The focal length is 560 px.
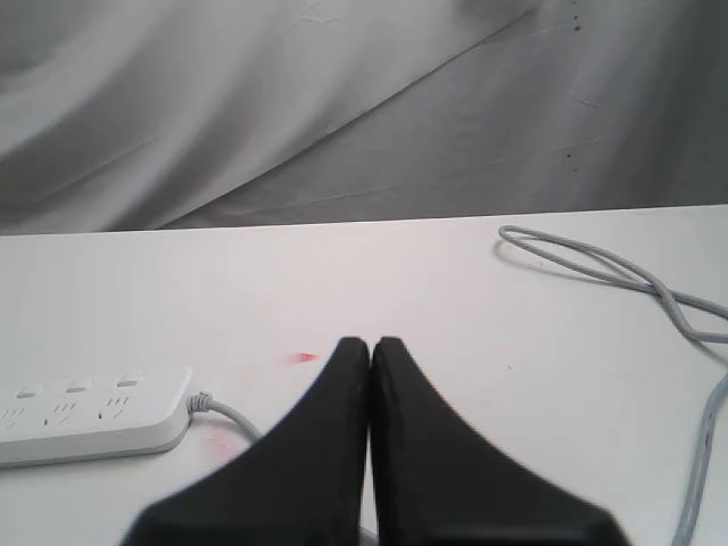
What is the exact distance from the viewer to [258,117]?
1.248 m

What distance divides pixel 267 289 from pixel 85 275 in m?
0.266

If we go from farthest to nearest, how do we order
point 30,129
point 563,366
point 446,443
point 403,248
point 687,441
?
point 30,129, point 403,248, point 563,366, point 687,441, point 446,443

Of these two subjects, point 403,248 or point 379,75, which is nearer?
point 403,248

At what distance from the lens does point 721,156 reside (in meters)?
1.145

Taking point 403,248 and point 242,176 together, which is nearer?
point 403,248

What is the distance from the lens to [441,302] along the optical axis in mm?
543

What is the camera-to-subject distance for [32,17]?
1209 mm

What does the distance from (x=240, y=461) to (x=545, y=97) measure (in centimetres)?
121.5

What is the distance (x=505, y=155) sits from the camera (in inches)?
48.26

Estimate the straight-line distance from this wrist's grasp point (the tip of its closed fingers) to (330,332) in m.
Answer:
0.404

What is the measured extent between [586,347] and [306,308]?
26.2 centimetres

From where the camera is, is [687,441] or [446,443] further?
[687,441]

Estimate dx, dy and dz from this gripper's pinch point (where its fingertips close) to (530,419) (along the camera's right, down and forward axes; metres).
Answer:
(0.116, 0.084, 0.274)

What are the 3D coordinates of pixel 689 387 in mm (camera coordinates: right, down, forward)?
(232, 97, 401)

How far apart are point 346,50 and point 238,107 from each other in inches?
10.64

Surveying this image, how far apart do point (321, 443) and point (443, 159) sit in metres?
1.205

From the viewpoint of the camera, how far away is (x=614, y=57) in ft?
3.654

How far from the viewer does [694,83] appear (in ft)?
3.626

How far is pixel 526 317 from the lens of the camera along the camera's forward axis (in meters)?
0.502

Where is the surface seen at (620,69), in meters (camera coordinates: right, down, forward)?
(0.510, -0.357, 1.122)

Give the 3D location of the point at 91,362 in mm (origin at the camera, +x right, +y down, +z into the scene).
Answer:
(-256, 106, 534)

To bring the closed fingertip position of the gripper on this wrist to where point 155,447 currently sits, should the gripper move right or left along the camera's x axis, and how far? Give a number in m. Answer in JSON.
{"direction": "left", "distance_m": 0.152}

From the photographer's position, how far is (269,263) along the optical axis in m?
0.668

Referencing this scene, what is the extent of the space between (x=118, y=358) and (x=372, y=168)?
82.8 centimetres

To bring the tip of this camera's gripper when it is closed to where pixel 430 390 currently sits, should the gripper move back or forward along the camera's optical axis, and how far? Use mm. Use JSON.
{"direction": "back", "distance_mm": 29}

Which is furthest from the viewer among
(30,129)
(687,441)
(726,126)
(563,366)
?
(30,129)
